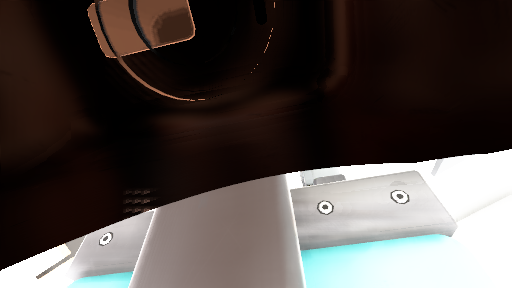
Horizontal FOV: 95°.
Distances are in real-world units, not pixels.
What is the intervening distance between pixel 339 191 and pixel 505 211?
10.19 inches

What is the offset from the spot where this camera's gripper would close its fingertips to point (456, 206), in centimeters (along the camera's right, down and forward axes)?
(20.7, 8.6, 8.2)

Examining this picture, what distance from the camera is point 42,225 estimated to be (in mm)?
19

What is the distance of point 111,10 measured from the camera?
0.178 feet

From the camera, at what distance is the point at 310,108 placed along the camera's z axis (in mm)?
46

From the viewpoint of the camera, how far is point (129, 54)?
0.191 ft

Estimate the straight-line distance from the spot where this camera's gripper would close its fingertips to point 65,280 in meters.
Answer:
1.051

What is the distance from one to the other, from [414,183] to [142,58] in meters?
0.082

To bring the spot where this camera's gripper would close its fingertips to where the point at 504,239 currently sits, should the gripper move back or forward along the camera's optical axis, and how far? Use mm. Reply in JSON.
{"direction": "forward", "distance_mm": 48}

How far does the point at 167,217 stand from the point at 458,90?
0.052 meters

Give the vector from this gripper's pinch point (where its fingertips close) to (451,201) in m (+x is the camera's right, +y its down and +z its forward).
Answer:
(0.202, 0.081, 0.082)

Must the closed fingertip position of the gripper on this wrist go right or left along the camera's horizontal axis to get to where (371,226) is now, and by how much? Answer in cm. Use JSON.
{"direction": "right", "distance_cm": 3.2}

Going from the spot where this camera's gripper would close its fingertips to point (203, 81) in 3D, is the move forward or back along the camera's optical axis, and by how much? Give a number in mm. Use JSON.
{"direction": "back", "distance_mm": 98}

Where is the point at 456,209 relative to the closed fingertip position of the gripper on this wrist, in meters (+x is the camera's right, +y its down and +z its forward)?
(0.207, 0.089, 0.082)

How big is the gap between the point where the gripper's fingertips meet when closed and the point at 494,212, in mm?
255

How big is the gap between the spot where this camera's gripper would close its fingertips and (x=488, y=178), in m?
0.252

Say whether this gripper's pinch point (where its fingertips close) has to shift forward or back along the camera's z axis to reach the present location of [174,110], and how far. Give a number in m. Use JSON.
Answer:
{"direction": "back", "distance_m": 0.097}

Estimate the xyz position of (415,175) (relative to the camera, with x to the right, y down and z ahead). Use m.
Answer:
(0.048, 0.009, 0.070)

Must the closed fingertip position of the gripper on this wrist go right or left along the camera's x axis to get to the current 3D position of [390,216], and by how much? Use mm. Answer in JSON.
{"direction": "right", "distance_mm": 38}

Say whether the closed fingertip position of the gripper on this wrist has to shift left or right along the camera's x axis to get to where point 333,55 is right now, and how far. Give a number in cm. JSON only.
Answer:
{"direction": "right", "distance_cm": 2.0}
